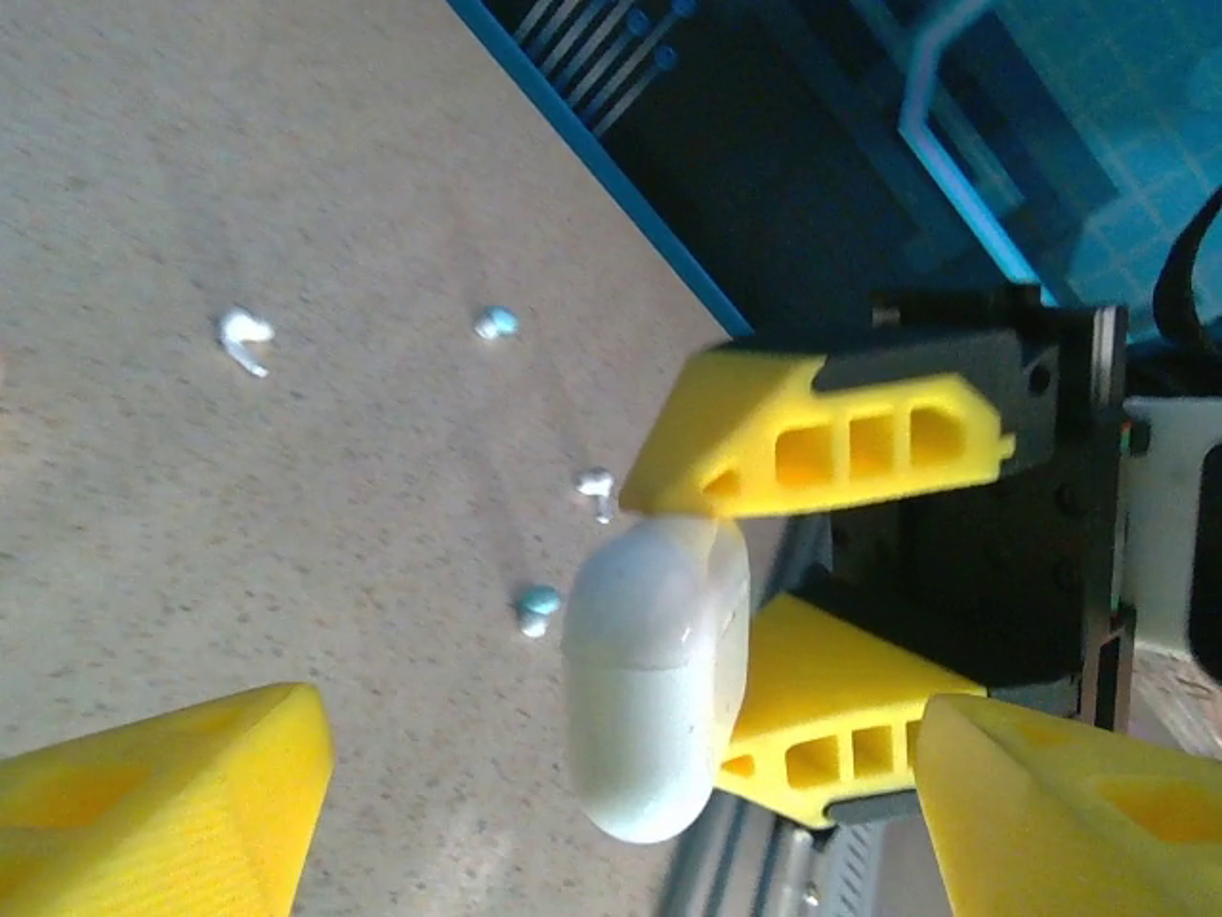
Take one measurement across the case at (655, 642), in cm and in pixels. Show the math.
Actual size ≈ 4.5 cm
Edges: (655, 518), (655, 843)
Size in pixels = 843 - 518 = 325 px
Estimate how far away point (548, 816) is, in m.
0.335
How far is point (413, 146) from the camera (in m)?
0.494
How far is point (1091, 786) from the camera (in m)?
0.066
